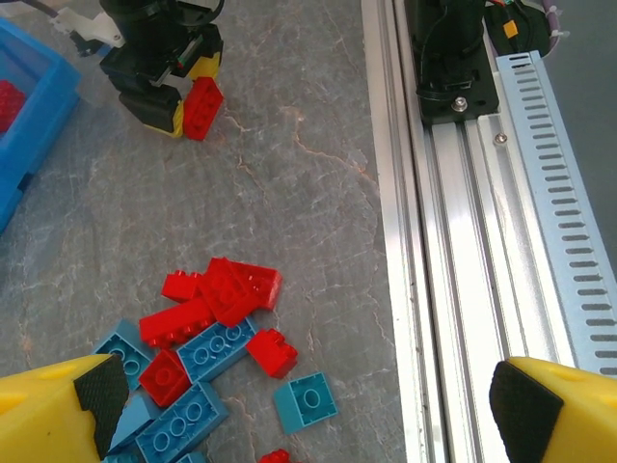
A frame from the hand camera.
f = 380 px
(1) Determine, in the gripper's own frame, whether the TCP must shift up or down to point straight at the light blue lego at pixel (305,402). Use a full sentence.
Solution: In the gripper's frame, the vertical direction toward the light blue lego at pixel (305,402) is down.
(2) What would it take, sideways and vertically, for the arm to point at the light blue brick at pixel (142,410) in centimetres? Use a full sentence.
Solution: Along its own axes, the gripper should go toward the light blue brick at pixel (142,410) by 12.7cm left and 17.5cm down.
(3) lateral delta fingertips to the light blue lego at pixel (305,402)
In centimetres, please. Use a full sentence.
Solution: The lateral shift required before the jaws line up with the light blue lego at pixel (305,402) is 0.2cm left.
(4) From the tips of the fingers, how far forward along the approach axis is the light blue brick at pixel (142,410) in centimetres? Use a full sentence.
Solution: The forward offset of the light blue brick at pixel (142,410) from the gripper's fingertips along the gripper's axis is 12.8cm.
